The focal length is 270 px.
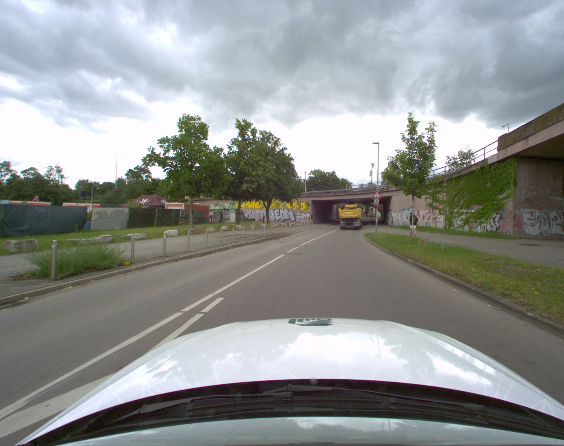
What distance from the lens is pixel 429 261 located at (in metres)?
7.75

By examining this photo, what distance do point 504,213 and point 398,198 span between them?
709 inches

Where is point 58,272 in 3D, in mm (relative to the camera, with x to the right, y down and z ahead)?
(-5290, 1157, 6933)

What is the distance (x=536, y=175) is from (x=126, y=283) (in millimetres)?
23455

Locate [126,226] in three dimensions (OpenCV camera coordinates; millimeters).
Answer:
(-12817, 238, 23628)

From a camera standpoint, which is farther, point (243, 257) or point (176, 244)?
point (176, 244)

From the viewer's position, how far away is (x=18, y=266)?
8.65 metres

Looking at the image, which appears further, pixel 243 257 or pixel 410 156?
pixel 410 156

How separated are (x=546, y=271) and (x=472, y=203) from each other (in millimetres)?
19583

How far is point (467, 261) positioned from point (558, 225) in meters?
16.3

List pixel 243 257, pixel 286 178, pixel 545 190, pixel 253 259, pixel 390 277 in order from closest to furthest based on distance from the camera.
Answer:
pixel 390 277 < pixel 253 259 < pixel 243 257 < pixel 545 190 < pixel 286 178

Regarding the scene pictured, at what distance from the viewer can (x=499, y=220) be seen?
18.4 meters

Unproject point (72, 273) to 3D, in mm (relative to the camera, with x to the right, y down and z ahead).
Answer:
(-5179, 1239, 7207)

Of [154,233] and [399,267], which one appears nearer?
[399,267]

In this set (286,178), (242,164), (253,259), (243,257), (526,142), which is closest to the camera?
(253,259)

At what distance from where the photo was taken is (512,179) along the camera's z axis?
16.7m

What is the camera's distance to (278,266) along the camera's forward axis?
8.65 meters

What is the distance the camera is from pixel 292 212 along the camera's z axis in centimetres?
5256

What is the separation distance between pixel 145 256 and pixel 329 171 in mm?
71194

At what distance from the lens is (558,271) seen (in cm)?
575

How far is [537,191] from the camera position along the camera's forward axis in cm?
1645

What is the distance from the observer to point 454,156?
6690 centimetres

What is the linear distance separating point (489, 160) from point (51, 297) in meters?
25.0
